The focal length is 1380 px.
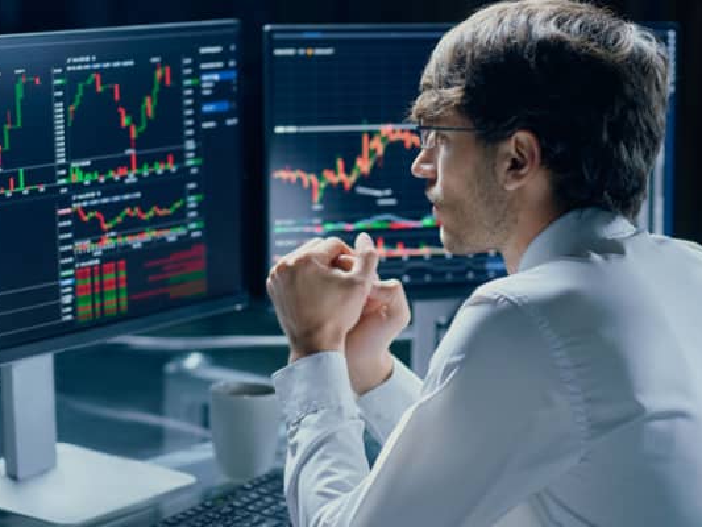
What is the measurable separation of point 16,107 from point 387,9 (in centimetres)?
102

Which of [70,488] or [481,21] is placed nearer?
[481,21]

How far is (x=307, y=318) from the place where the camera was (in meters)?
1.41

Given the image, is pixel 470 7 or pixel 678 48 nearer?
pixel 678 48

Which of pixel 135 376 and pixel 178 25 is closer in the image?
pixel 178 25

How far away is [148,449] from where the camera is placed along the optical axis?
1.86 m

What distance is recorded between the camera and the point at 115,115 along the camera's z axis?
1.73 metres

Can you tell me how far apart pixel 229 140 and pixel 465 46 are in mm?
668

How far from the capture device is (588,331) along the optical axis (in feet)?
3.87

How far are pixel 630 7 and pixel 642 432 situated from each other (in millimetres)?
1422

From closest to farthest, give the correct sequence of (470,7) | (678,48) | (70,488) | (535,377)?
1. (535,377)
2. (70,488)
3. (678,48)
4. (470,7)

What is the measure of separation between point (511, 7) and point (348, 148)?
0.69 meters

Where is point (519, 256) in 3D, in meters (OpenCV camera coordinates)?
(0.16, -0.01, 1.33)

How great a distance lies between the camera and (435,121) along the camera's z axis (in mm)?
1329

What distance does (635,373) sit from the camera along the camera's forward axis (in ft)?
3.87

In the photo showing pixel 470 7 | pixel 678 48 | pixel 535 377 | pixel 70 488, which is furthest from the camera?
pixel 470 7

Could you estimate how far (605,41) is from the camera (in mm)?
1262

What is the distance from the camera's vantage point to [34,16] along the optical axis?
7.16 ft

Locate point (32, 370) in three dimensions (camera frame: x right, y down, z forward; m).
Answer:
(-0.40, 0.14, 1.73)

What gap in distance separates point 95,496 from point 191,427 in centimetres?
28

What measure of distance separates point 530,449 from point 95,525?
65 centimetres

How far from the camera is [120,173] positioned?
1744mm

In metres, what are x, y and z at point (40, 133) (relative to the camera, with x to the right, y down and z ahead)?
(-0.37, -0.16, 1.65)
